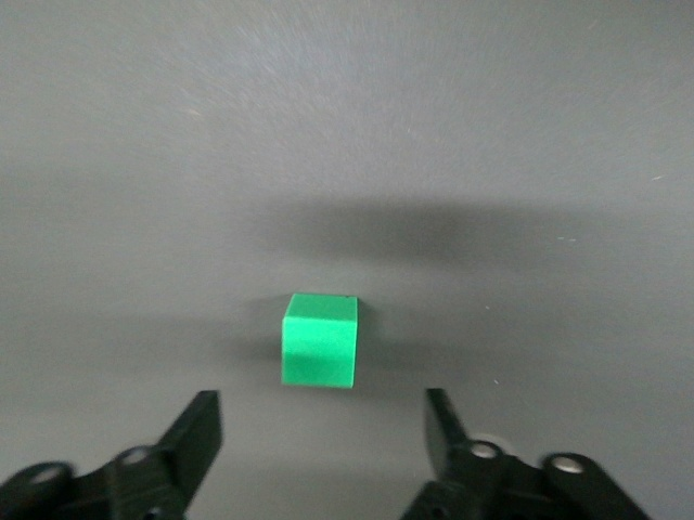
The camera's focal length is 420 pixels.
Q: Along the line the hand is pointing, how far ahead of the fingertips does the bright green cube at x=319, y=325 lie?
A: The bright green cube at x=319, y=325: 1.1 in.
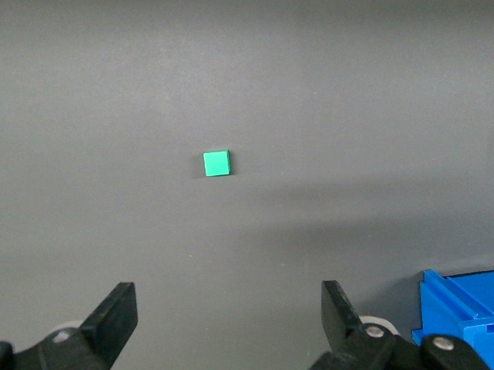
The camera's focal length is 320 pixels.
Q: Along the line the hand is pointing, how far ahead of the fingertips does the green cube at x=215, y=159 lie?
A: The green cube at x=215, y=159: 13.5 in.
